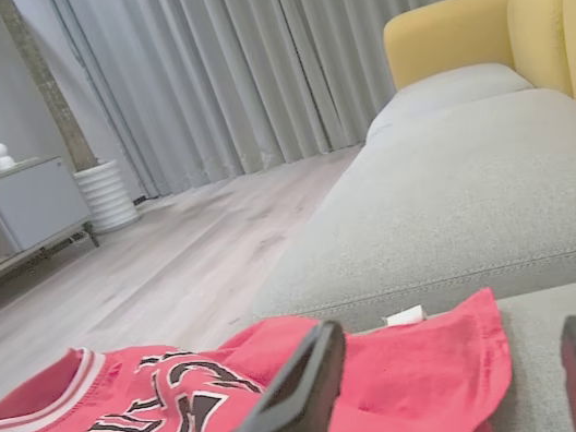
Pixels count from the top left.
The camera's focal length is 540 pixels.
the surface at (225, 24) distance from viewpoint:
3.77 metres
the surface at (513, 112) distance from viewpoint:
1.07 metres
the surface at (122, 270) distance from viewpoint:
2.51 metres
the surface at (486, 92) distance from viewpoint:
1.67 metres
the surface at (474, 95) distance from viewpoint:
1.69 metres
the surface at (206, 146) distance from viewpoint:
4.05 metres
